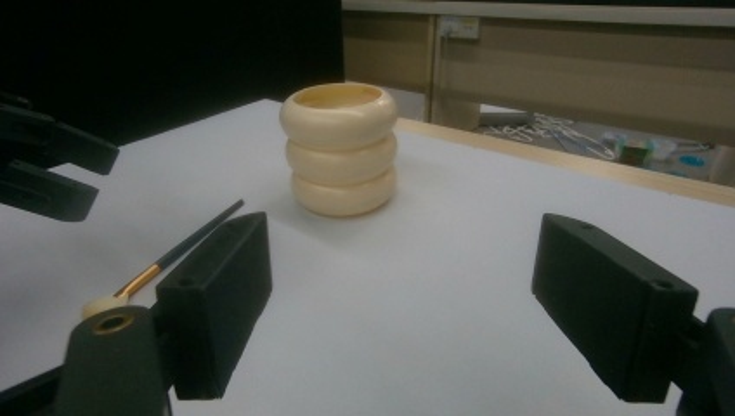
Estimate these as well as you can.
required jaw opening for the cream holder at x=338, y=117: 3.7 in
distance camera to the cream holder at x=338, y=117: 11.5 in
